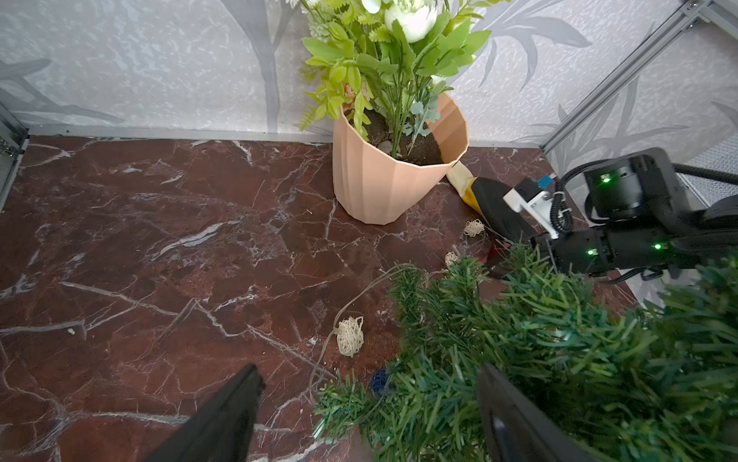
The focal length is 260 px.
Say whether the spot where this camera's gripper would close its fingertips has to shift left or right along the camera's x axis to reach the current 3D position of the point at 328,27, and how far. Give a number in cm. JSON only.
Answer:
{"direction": "left", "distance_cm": 3.8}

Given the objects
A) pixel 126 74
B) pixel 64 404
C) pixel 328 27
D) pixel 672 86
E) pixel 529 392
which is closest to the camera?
pixel 529 392

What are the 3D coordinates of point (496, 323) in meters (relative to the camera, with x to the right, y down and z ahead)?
(0.083, 0.057, 0.167)

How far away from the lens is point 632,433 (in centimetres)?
10.9

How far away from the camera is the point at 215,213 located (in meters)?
0.413

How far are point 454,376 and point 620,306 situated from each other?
66.5 centimetres

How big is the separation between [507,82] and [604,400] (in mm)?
649

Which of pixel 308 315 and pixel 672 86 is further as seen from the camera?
pixel 672 86

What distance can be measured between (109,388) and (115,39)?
0.419 metres

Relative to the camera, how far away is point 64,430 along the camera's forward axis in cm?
26.6

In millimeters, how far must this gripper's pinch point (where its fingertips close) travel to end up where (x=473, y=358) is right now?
97

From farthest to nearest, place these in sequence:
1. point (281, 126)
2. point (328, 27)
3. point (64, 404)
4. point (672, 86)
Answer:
1. point (672, 86)
2. point (281, 126)
3. point (64, 404)
4. point (328, 27)

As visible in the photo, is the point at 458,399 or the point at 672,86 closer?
the point at 458,399

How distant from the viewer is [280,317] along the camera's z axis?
371mm

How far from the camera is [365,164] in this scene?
0.339 meters

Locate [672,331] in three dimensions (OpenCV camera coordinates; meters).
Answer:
(0.150, 0.047, 0.127)

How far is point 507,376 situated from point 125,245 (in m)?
0.469

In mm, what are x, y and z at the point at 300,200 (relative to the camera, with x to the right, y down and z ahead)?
(-122, -50, 467)

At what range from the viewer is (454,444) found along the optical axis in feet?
0.455

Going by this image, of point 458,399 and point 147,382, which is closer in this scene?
point 458,399

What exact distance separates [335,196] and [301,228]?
0.087m

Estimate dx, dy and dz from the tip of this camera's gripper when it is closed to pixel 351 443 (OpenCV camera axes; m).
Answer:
(-0.020, 0.203, 0.232)

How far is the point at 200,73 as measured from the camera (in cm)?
41.9

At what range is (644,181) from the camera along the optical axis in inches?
11.16

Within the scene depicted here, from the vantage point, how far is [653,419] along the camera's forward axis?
11.0cm

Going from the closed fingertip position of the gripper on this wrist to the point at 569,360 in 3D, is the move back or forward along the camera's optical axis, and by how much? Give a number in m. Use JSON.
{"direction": "forward", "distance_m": 0.038}

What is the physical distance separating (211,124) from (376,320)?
45.5 centimetres
